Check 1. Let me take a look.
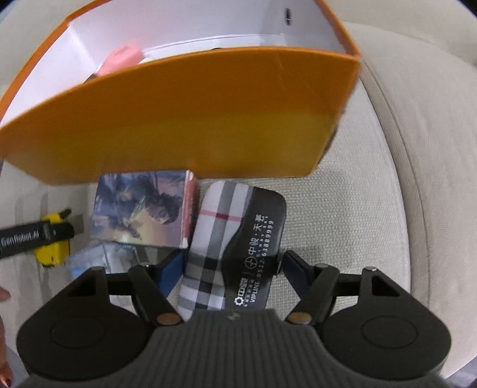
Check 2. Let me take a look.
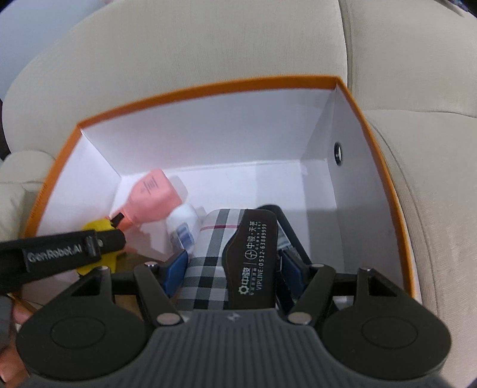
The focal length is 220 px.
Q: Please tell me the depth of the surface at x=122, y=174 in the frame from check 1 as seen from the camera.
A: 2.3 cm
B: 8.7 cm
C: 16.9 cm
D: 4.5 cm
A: C
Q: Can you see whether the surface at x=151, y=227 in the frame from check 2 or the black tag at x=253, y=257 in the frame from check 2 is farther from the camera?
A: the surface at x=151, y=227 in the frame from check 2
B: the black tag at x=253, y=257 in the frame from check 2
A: A
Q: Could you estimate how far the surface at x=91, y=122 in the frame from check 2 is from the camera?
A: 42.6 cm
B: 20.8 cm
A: B
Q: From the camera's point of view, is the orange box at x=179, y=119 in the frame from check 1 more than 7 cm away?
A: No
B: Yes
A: B
